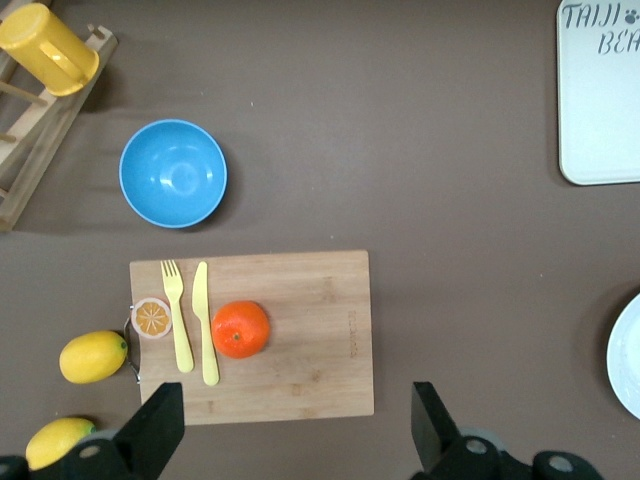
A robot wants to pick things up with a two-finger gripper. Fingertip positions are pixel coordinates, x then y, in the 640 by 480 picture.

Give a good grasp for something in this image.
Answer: [[212, 309], [270, 344]]

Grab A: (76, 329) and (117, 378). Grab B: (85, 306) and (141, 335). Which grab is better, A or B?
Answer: A

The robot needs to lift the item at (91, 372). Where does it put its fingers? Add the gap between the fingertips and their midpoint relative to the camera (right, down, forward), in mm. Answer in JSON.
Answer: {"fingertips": [[79, 327], [115, 380]], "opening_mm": 87, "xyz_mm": [-307, 149, 524]}

